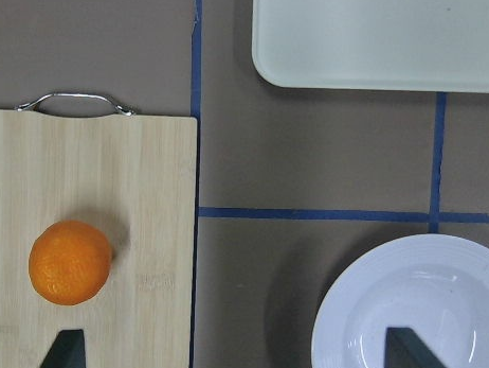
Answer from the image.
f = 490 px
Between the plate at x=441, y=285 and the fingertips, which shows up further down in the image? the fingertips
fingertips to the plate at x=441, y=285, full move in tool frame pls 23.2 cm right; 9.8 cm down; 31.7 cm forward
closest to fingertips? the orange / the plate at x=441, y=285 the orange
